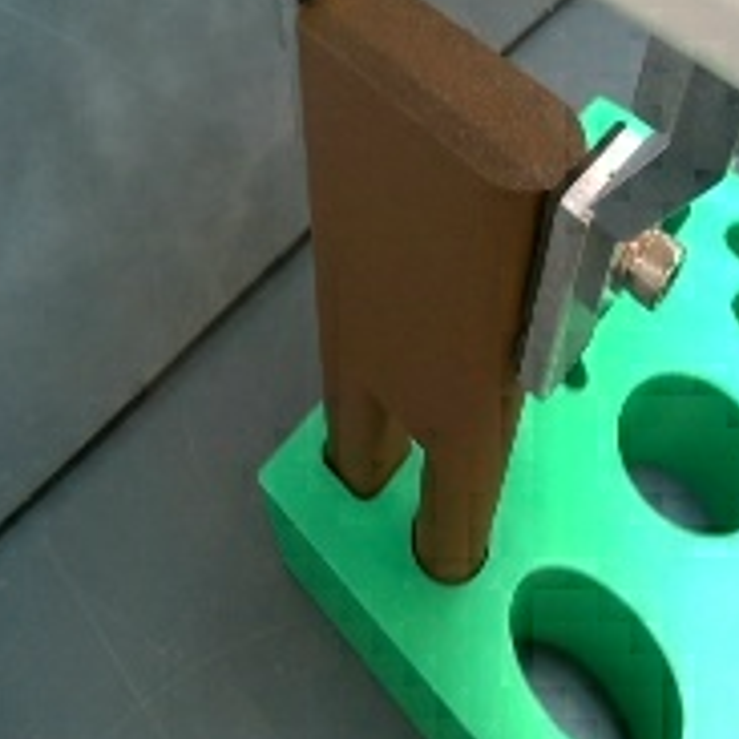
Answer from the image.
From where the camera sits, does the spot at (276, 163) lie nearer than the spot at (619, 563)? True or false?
False
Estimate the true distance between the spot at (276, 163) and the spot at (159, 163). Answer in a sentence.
I'd say 0.063 m.
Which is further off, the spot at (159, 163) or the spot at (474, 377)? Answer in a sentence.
The spot at (159, 163) is farther.
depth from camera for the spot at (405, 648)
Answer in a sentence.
The spot at (405, 648) sits about 0.199 m away.
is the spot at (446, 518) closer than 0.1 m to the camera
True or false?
False
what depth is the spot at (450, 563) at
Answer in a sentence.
The spot at (450, 563) sits about 0.200 m away.
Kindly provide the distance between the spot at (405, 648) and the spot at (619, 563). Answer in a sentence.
It comes to 0.074 m.
